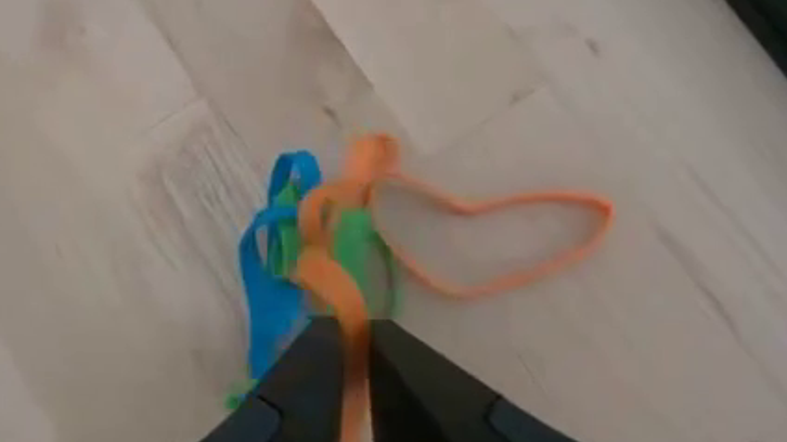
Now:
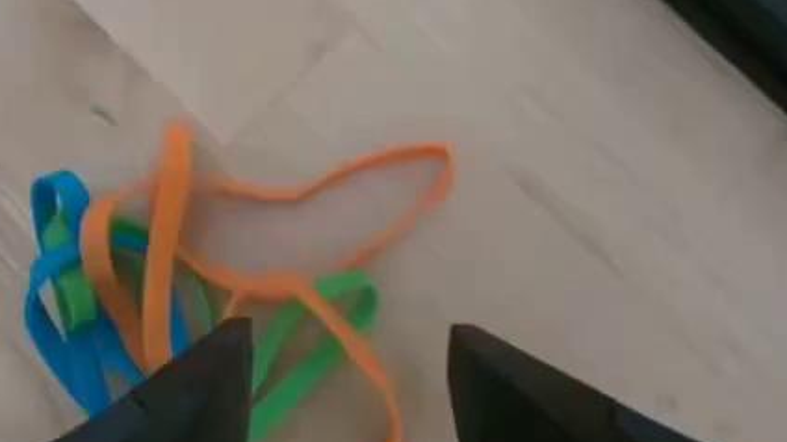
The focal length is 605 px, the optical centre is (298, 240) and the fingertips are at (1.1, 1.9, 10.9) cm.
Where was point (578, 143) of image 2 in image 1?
[721, 221]
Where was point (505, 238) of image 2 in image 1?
[646, 288]
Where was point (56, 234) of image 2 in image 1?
[285, 197]
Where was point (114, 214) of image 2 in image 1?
[329, 193]
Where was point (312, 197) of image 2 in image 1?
[486, 214]
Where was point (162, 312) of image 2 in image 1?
[351, 274]
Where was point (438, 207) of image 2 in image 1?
[593, 249]
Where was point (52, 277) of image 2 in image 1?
[271, 225]
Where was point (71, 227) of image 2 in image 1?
[298, 194]
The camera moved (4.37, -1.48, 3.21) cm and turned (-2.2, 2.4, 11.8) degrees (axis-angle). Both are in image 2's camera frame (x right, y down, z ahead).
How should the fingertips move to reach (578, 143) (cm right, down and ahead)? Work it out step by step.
Match in image 1: (721, 221)
Lens distortion: small
Without the rotation = (721, 221) rotated by (2.2, -2.4, -11.8) degrees = (672, 117)
Disparity in x = 672 - 578 = 94 px
Pixels from centre = 672 - 298 = 374 px
Depth = (focal length * move right - pixels from centre * move ahead) / disparity = (605 * 4.37 - 374 * 3.21) / 94 = (2643.85 - 1200.54) / 94 = 1443.31 / 94 = 15.4 cm
Right of the camera = (x - centre x) * depth / focal length = (578 - 298) * 15.4 / 605 = 7.1 cm
Down from the camera = (y - centre y) * depth / focal length = (143 - 240) * 15.4 / 605 = -2.5 cm
From the fingertips = (right, down, depth) - fingertips = (7.1, -2.5, 15.4) - (1.1, 1.9, 10.9) = (6.0, -4.4, 4.5) cm
Is that point where the fingertips would close? no
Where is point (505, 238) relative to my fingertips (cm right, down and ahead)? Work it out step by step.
Match in image 1: (646, 288)
Lens distortion: small
Without the rotation = (646, 288) rotated by (2.2, -2.4, -11.8) degrees = (613, 196)
Disparity in x = 613 - 505 = 108 px
Pixels from centre = 613 - 298 = 315 px
Depth = (focal length * move right - pixels from centre * move ahead) / disparity = (605 * 4.37 - 315 * 3.21) / 108 = (2643.85 - 1011.15) / 108 = 1632.7 / 108 = 15.1 cm
Right of the camera = (x - centre x) * depth / focal length = (505 - 298) * 15.1 / 605 = 5.2 cm
Down from the camera = (y - centre y) * depth / focal length = (238 - 240) * 15.1 / 605 = 0.0 cm
From the fingertips = (right, down, depth) - fingertips = (5.2, 0.0, 15.1) - (1.1, 1.9, 10.9) = (4.1, -1.9, 4.2) cm
Is that point where the fingertips would close? no
